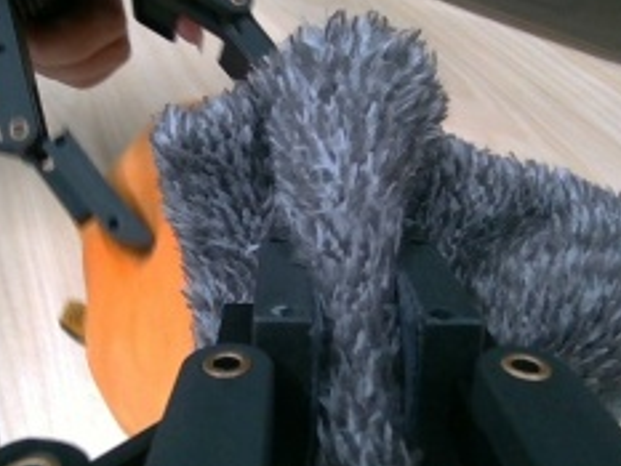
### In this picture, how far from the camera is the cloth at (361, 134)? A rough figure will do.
Approximately 3 in.

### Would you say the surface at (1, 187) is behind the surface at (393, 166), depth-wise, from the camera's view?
Yes.

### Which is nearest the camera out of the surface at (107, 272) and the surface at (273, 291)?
The surface at (273, 291).

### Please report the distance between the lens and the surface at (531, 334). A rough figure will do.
Approximately 4 in.

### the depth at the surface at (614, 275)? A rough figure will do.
Approximately 4 in.

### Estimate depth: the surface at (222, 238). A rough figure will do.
Approximately 4 in.

